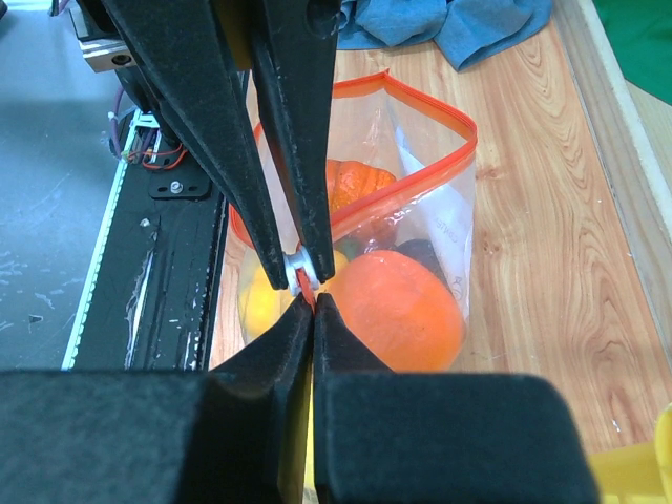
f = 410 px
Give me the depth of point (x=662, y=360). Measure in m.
0.355 m
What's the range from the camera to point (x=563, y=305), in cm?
38.2 cm
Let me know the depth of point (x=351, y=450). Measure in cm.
3.0 cm
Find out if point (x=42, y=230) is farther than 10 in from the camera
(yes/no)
yes
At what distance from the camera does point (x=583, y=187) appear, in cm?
43.6 cm
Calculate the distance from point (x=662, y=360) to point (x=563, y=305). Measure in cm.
8.9 cm
